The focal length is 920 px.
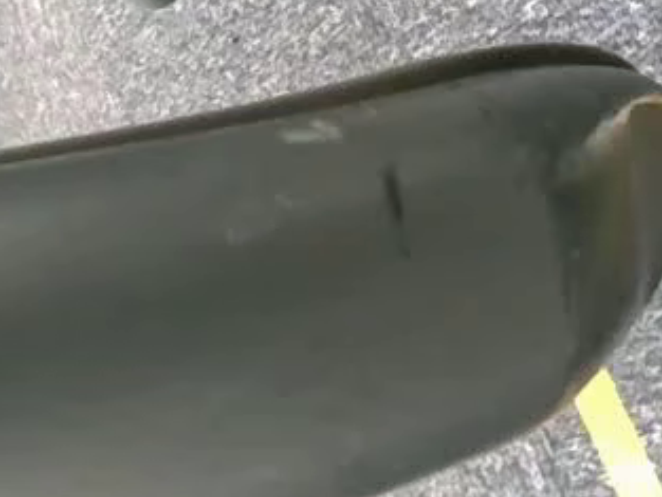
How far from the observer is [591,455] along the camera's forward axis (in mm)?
665

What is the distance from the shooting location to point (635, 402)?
0.638 meters

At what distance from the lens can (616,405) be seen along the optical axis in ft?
2.104

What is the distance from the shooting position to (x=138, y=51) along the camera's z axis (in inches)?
35.07
